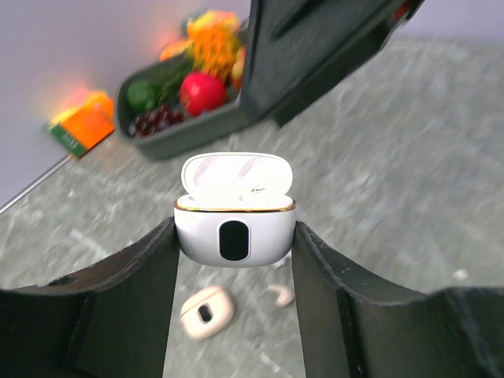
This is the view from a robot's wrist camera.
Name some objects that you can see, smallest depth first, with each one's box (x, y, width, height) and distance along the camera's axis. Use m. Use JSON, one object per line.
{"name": "gray plastic bin", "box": [115, 56, 138, 104], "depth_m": 0.481}
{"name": "red toy fruit", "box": [180, 72, 46, 45], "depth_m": 0.505}
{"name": "dark red grape bunch", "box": [129, 104, 55, 34], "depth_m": 0.508}
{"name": "orange toy pineapple", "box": [188, 21, 52, 60], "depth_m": 0.551}
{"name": "green toy vegetable", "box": [127, 80, 32, 33], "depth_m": 0.566}
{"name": "orange and green box", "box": [48, 92, 66, 66], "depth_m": 0.570}
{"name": "green toy vegetable", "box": [150, 57, 44, 48], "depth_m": 0.579}

